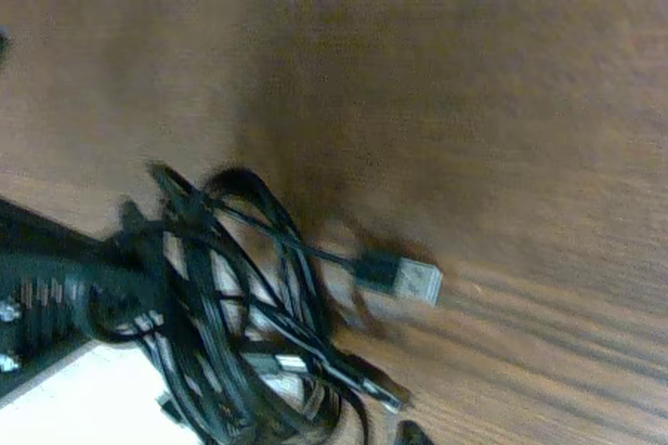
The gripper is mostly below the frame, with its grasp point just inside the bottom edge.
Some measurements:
> What is the depth gap between the gripper fingertips and the plug at (392,275), along the approach direction only? Reply in plain English.
It's 88 mm.
> Is the target, the plug at (392,275), left or right of where the fingers are? Reply in plain English.
For the plug at (392,275), it's right.
